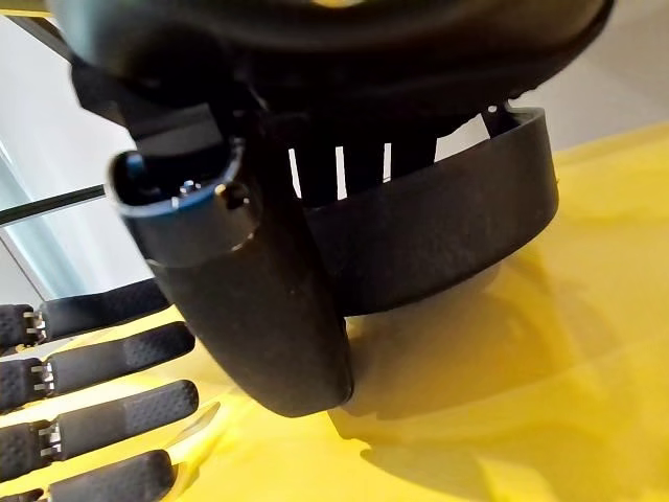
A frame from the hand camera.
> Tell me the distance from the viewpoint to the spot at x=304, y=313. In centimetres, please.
roughly 6.4 cm
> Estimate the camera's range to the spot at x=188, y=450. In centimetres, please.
roughly 13.0 cm
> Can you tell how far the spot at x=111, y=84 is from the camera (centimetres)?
roughly 5.0 cm
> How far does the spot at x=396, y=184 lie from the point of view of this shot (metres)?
roughly 0.074 m
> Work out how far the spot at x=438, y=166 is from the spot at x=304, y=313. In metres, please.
roughly 0.046 m
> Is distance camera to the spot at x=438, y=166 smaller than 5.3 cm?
no
